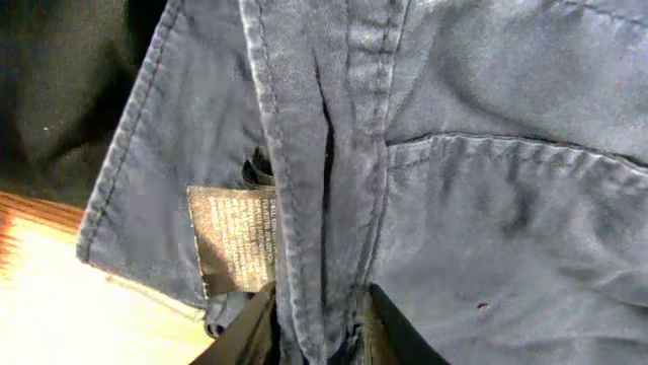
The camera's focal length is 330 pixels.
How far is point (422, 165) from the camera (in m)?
0.141
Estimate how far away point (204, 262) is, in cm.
13.0
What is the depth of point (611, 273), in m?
0.161
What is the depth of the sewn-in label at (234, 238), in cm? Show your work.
Real size: about 4.2 cm
Edges: (231, 189), (239, 290)
Size in the image = sqrt((239 - 231)^2 + (290 - 189)^2) = 101 px
Depth = focal length * real size / size in the image = 330 * 4.2 / 101 = 13.7 cm
